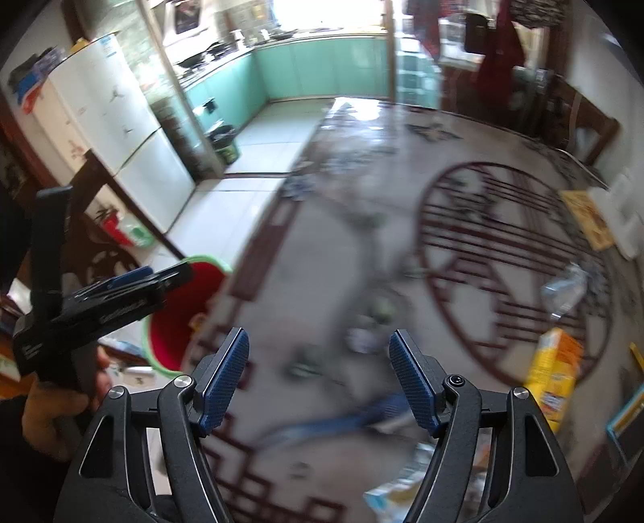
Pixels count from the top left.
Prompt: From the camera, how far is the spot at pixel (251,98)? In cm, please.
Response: The distance from the camera to the spot at pixel (251,98) is 212.1 cm.

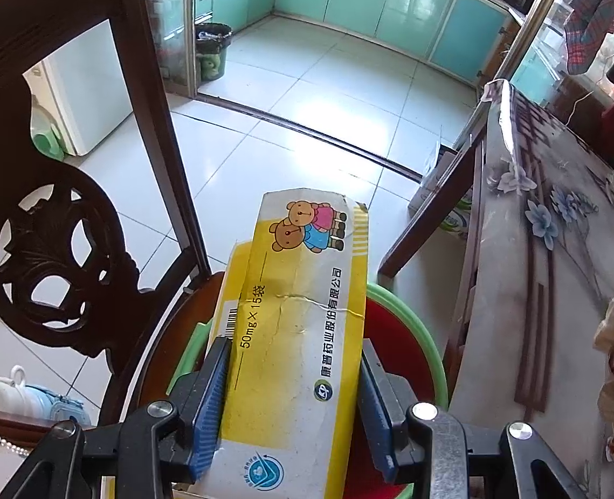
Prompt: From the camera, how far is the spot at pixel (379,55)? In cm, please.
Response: The distance from the camera to the spot at pixel (379,55) is 208.2 cm.

